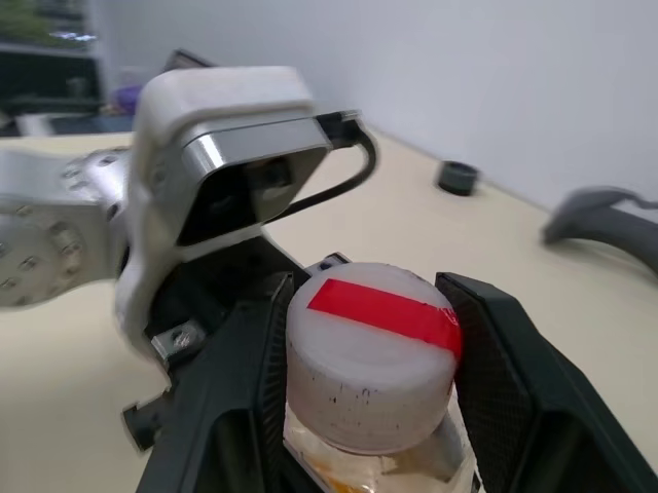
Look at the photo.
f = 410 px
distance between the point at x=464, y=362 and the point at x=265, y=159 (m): 0.067
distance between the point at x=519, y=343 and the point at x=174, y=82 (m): 0.096
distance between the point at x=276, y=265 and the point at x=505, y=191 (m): 0.608
